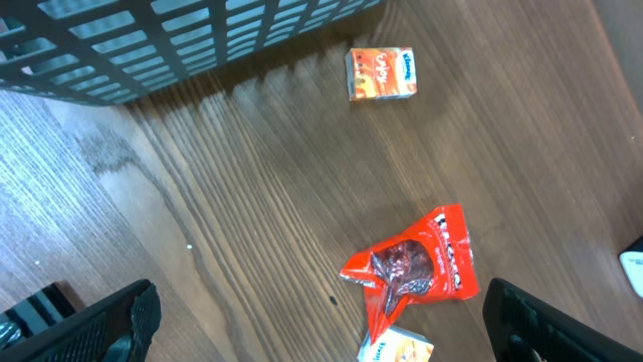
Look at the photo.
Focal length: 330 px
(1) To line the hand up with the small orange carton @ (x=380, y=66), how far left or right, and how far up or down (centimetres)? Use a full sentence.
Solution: Relative to where the gripper currently aims, the small orange carton @ (x=380, y=66) lies 6.4 cm right and 2.9 cm up.
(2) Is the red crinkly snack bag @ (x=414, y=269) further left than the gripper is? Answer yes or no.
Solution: No
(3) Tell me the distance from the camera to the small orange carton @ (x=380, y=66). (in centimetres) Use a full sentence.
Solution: The small orange carton @ (x=380, y=66) lies at roughly 35.2 cm from the camera.
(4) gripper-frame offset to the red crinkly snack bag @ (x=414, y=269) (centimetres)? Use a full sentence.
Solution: The fingertips will meet the red crinkly snack bag @ (x=414, y=269) after a gripper-frame move of 9.9 cm right, 16.3 cm down and 19.8 cm forward.
